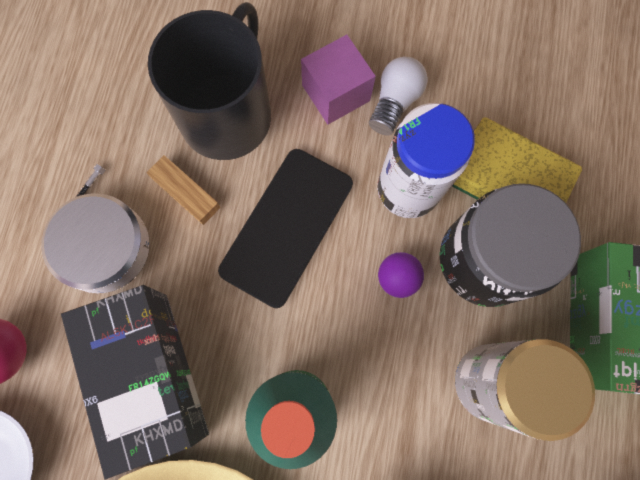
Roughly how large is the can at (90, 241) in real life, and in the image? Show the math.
Physical span ≈ 8.8 cm
Endpoints: (45, 226), (145, 259)
Apparent span = √((145 − 45)² + (259 − 226)²) = 105 px
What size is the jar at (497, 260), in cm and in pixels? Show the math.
Physical span ≈ 11.7 cm
Endpoints: (462, 297), (560, 198)
Apparent span = √((560 − 462)² + (297 − 198)²) = 139 px
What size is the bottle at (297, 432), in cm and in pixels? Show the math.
Physical span ≈ 5.9 cm
Endpoints: (270, 378), (312, 462)
Apparent span = √((312 − 270)² + (462 − 378)²) = 94 px
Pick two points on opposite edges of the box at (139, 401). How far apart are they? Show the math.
Physical span ≈ 12.6 cm
Endpoints: (108, 297), (157, 459)
Apparent span = √((157 − 108)² + (459 − 297)²) = 169 px
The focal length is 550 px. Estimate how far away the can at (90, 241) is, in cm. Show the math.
Distance = focal length × physical span ÷ apparent span = 550 × 8.8 ÷ 105 = 46.1 cm
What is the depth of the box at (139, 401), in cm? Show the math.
Distance = focal length × physical span ÷ apparent span = 550 × 12.6 ÷ 169 = 41.0 cm
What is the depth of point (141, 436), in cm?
40.5
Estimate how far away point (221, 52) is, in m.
0.50
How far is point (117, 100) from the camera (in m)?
0.54
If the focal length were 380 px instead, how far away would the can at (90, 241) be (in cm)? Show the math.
Distance = focal length × physical span ÷ apparent span = 380 × 8.8 ÷ 105 = 31.8 cm
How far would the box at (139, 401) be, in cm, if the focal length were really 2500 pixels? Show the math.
Distance = focal length × physical span ÷ apparent span = 2500 × 12.6 ÷ 169 = 186.4 cm
